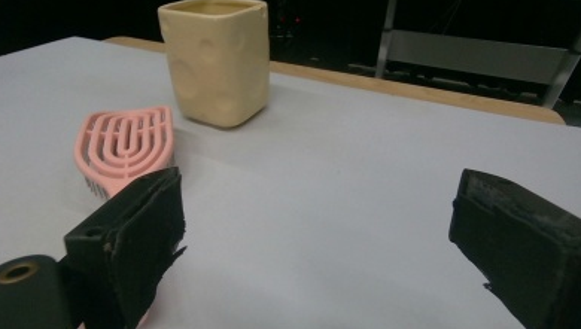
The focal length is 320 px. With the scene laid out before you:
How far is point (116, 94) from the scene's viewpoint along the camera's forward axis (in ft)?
1.303

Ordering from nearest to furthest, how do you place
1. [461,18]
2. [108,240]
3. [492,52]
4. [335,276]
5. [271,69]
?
[108,240] → [335,276] → [271,69] → [492,52] → [461,18]

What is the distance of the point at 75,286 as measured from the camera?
62 mm

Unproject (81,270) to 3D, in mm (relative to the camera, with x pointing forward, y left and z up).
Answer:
(61, 40, -20)

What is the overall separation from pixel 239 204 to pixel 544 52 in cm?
158.2

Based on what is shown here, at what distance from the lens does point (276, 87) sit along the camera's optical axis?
420 millimetres

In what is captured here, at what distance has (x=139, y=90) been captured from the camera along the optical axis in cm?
40.9

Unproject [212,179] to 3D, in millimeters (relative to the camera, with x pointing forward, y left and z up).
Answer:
(268, 65, -12)

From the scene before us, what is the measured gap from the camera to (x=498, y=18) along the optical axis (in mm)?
1474

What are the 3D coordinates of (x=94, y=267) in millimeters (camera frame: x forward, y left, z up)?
(60, 37, -20)

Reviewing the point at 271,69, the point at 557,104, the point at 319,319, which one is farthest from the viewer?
the point at 557,104

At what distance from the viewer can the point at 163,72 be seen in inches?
18.09

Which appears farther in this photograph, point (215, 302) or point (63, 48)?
point (63, 48)

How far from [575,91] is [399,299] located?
199.8 cm

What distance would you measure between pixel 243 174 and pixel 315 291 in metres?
0.120

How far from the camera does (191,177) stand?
26.9cm

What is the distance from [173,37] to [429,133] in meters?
0.265

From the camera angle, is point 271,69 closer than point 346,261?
No

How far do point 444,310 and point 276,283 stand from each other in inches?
3.75

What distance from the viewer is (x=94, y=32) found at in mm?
798

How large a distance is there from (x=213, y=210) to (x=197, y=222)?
1.6 centimetres

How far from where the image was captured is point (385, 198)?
0.829 ft

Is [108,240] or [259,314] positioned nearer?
[108,240]
